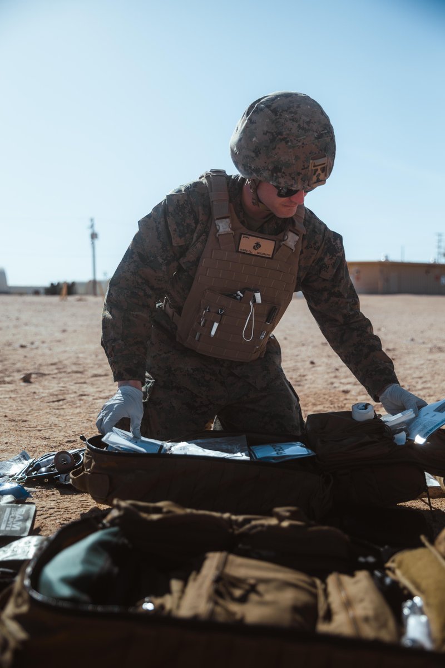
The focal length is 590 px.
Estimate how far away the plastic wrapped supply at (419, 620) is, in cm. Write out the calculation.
Edge pixels: (417, 596), (417, 648)
Actual size ≈ 11.4 cm
Size in pixels = 648 - 596 = 52 px
Distance = focal length · actual size / size in pixels = 590 · 11.4 / 52 = 129.3 cm
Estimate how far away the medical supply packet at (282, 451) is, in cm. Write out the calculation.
Edge pixels: (251, 456), (311, 449)
Actual size ≈ 25.7 cm
Size in pixels = √((311 - 251)² + (456 - 449)²) = 60 px
Distance = focal length · actual size / size in pixels = 590 · 25.7 / 60 = 252.7 cm
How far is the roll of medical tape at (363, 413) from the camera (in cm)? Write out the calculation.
Edge pixels: (351, 412), (374, 412)
Actual size ≈ 10.2 cm
Size in pixels = 374 - 351 = 23 px
Distance = focal length · actual size / size in pixels = 590 · 10.2 / 23 = 261.7 cm
